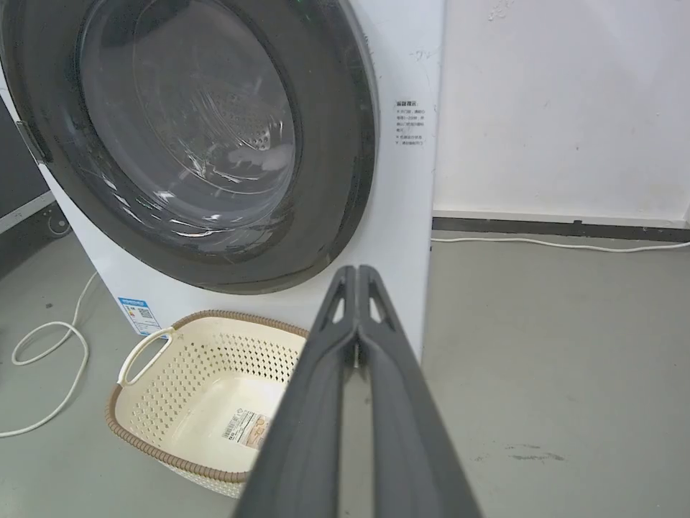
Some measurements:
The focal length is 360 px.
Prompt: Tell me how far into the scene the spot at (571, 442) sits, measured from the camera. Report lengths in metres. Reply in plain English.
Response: The range from the camera to the spot at (571, 442) is 0.544 m.

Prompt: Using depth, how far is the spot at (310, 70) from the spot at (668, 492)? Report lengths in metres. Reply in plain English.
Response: The 3D distance between the spot at (310, 70) and the spot at (668, 492) comes to 0.723 m.

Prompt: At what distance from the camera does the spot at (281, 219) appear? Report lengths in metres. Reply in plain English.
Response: In this image, the depth of the spot at (281, 219) is roughly 0.451 m.

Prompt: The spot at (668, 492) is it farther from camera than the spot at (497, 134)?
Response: no

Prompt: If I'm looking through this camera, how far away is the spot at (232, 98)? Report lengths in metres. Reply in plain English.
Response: Measured from the camera, the spot at (232, 98) is 0.437 m away.

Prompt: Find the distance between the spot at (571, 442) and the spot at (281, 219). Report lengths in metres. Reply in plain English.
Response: The spot at (571, 442) and the spot at (281, 219) are 0.565 m apart.

